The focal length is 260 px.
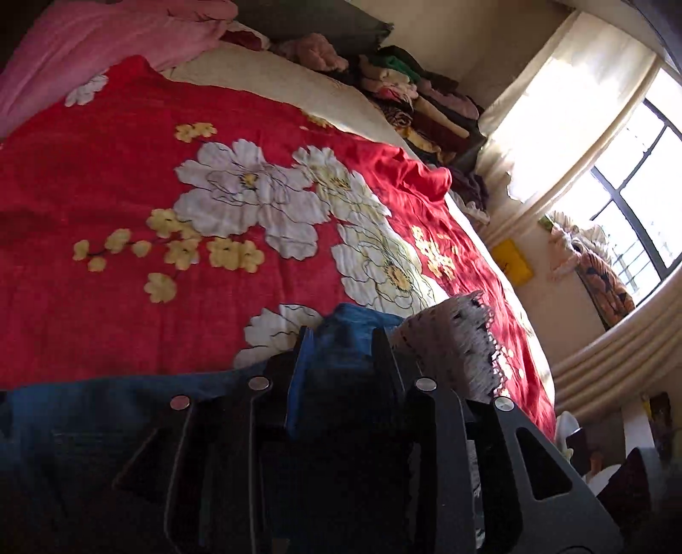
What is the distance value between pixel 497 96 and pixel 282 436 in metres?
2.409

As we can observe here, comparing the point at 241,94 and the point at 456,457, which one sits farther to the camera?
the point at 241,94

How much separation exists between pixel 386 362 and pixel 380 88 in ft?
5.656

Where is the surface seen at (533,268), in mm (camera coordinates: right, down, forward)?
(1261, -25, 1387)

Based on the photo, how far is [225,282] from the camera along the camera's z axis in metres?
0.172

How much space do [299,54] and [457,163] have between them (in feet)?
4.352

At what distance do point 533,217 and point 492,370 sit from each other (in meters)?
1.725

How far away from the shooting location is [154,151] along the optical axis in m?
0.185

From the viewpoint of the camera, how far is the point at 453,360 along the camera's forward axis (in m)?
0.118

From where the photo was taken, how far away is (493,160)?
1.605 meters

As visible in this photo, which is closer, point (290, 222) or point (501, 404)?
point (501, 404)

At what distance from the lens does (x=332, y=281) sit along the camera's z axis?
0.229 meters

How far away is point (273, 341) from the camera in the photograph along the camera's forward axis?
0.168m

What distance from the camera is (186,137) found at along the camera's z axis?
0.208 m

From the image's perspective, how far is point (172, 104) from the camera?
0.261 m

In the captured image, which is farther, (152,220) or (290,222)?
(290,222)

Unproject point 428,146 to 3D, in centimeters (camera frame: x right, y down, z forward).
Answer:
(60.7, -87.4, 160.2)

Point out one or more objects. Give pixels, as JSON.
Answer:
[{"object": "lace hem", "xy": [456, 341]}]
